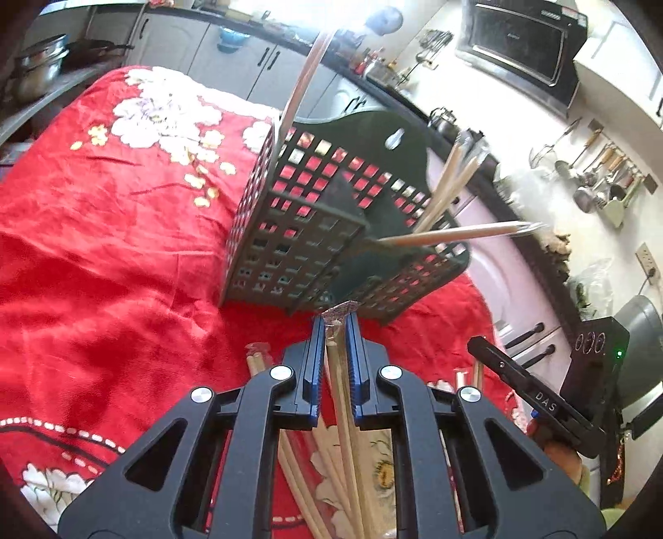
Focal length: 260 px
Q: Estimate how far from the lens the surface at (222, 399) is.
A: About 6.6 cm
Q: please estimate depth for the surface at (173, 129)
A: About 24.8 cm
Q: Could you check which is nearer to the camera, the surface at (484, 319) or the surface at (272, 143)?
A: The surface at (272, 143)
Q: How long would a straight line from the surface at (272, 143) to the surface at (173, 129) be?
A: About 24.0 cm
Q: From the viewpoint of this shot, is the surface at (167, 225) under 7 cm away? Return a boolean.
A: False
